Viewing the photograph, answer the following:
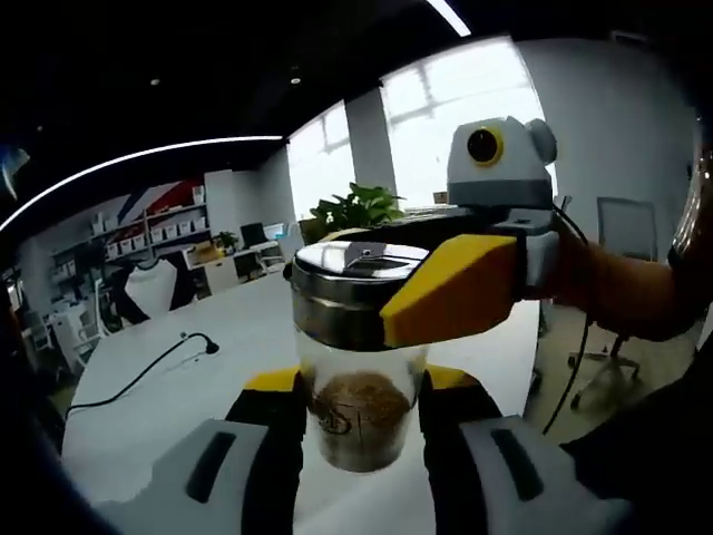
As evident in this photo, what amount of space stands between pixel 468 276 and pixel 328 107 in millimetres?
3730

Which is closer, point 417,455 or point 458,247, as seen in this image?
point 458,247

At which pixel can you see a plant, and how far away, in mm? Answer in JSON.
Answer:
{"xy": [357, 210], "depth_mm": 876}

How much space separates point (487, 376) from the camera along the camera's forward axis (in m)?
0.29

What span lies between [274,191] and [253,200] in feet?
2.52

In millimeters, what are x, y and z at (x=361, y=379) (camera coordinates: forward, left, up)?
(71, 1, -37)

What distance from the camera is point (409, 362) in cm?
7.4

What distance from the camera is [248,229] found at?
10.052 ft

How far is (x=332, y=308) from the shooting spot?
6.6 centimetres

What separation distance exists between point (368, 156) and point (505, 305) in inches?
118.27

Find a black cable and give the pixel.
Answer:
(145, 373)

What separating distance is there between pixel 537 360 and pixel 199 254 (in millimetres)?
3492

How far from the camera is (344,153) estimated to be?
304.8cm

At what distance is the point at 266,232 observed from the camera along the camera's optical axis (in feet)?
10.97

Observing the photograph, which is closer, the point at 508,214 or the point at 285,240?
the point at 508,214

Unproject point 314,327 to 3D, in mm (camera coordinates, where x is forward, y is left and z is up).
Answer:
(71, 15, -19)

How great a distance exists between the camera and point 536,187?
106mm

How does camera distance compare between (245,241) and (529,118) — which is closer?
(529,118)

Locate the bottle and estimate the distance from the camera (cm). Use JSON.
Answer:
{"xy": [357, 378], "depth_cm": 7.1}

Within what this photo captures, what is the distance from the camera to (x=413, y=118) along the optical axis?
2206 millimetres
